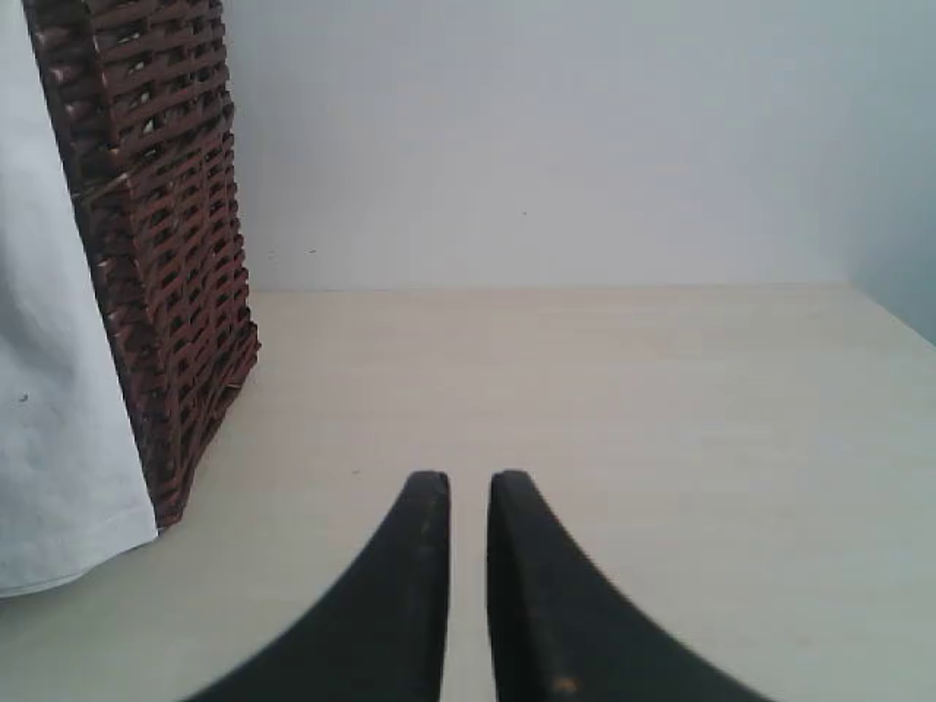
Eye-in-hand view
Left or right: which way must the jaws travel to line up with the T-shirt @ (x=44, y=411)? left
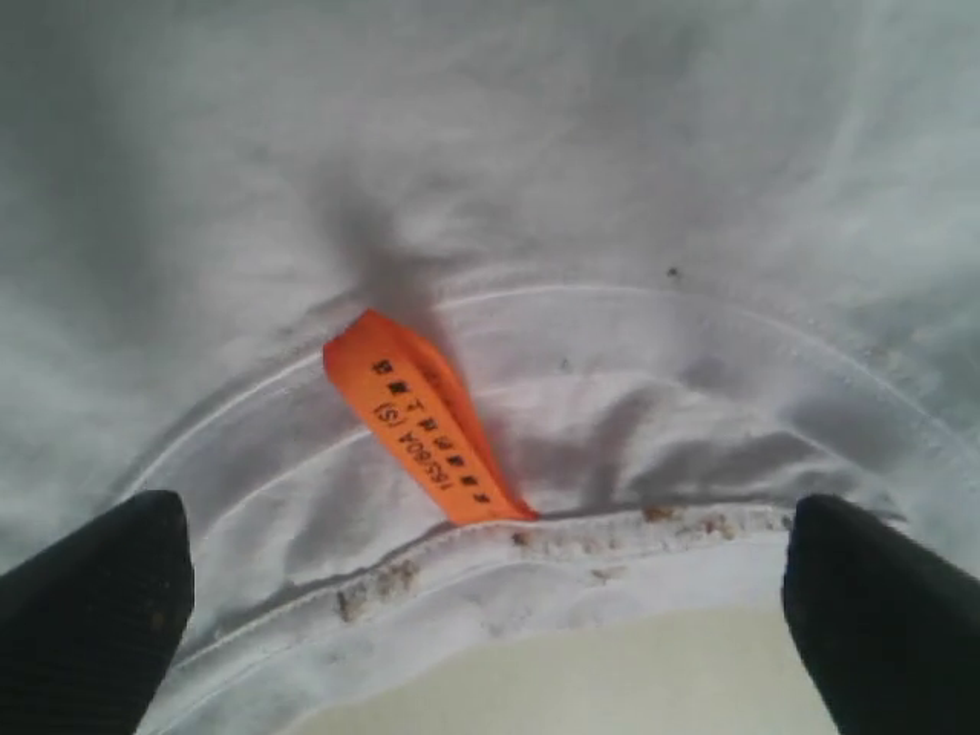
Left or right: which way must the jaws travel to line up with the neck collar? right
